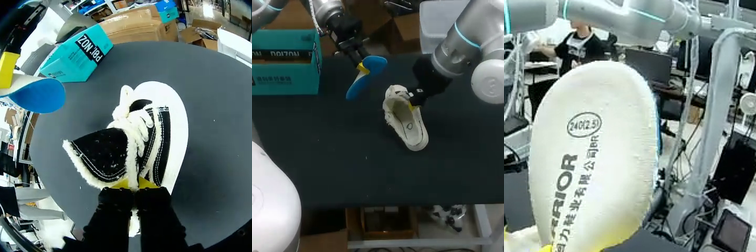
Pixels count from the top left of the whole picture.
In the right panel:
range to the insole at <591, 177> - 9.9 centimeters
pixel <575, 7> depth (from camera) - 58.8 centimeters
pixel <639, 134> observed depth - 10.2 centimeters
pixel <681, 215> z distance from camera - 123.9 centimeters
